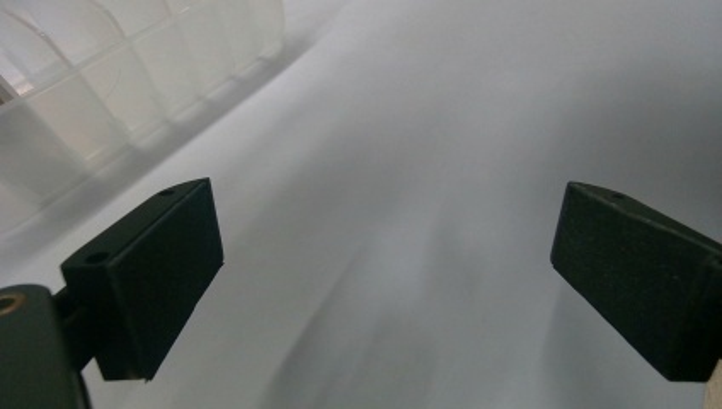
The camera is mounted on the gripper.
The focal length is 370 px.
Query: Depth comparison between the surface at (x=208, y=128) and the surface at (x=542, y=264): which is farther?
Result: The surface at (x=208, y=128) is the farther one.
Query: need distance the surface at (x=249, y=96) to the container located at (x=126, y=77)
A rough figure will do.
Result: The distance is about 7 centimetres.
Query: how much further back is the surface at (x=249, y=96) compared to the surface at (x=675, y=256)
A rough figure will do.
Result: Something like 16 centimetres.
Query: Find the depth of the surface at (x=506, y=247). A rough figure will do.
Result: Approximately 15 centimetres.
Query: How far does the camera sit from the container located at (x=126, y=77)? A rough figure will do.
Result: It's 18 centimetres away.
